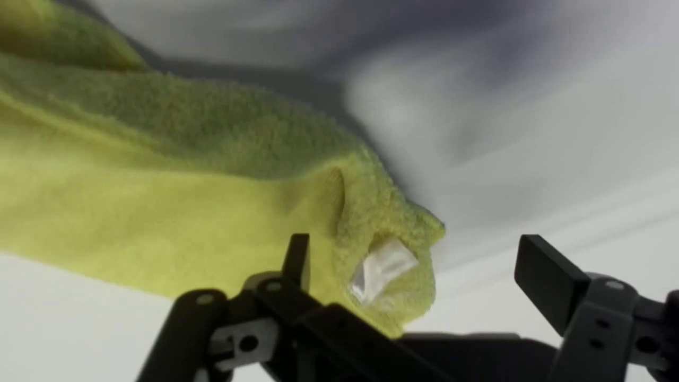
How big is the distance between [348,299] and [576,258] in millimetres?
174

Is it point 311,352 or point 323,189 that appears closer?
point 311,352

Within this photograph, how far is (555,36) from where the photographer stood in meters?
0.161

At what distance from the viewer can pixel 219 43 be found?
142 mm

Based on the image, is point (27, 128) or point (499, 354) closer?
point (499, 354)

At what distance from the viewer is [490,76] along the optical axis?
167mm

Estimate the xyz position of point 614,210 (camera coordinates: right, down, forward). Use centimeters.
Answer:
(16.7, 1.1, 23.7)

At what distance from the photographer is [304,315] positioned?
0.095 metres

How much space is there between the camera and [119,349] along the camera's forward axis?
0.810ft

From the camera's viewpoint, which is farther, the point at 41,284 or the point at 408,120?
the point at 41,284

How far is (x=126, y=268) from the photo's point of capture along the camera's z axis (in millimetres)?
181

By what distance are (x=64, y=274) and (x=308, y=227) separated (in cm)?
13.3

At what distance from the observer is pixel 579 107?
18.5cm

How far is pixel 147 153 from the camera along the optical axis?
14.5cm

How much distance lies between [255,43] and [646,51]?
0.168 meters

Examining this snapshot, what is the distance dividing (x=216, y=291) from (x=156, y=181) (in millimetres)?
66

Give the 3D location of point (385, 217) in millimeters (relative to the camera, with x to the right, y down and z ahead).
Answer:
(19, 10, 167)
